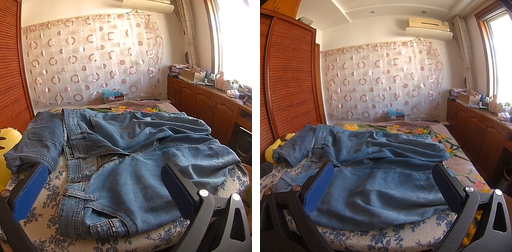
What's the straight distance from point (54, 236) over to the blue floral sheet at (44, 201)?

90 mm

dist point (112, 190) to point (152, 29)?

2399 mm

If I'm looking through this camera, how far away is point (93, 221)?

171 mm

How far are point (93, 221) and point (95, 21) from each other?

2299 mm

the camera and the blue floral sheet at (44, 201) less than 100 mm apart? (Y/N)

N

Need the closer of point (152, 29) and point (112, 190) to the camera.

point (112, 190)

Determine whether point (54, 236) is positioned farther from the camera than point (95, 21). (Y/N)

N

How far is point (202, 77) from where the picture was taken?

1636 mm

